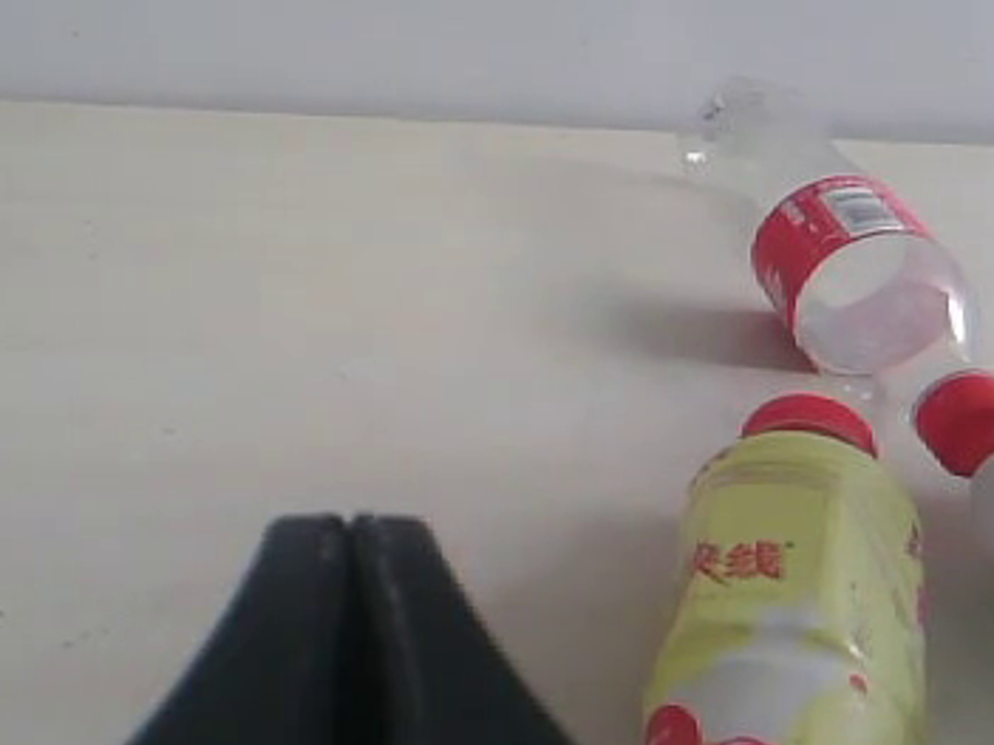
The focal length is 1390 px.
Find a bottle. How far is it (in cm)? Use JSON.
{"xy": [783, 706], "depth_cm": 30.3}
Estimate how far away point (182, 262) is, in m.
0.556
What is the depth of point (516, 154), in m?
0.678
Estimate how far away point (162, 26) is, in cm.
67.0
